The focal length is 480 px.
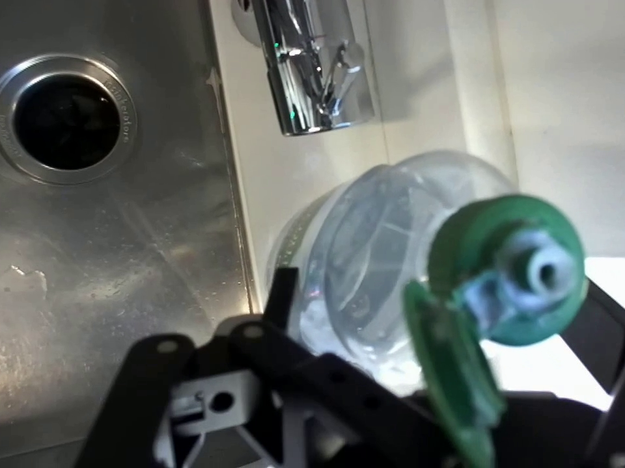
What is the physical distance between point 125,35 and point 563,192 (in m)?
0.420

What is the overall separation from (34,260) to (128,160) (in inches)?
4.70

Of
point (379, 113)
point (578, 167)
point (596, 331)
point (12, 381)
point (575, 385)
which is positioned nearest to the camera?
point (596, 331)

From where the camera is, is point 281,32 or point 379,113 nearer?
point 281,32

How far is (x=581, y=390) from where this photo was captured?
0.215 meters

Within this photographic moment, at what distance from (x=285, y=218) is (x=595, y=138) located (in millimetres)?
180

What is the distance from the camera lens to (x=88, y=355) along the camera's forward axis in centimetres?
43.7

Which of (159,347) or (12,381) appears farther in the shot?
(12,381)

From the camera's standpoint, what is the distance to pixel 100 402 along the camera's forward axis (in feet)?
1.432

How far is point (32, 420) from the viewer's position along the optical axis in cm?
42.7

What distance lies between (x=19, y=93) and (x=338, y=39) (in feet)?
1.128

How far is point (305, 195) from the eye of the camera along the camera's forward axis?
0.304m

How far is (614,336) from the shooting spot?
12.4cm

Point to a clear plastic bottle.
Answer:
(367, 260)

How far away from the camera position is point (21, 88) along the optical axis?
44.2 cm

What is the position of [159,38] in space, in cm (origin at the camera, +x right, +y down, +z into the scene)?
(-14.4, -18.6, 46.1)

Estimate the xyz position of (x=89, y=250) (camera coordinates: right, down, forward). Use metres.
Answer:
(-0.201, 0.015, 0.444)

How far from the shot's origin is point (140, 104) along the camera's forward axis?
0.459 metres
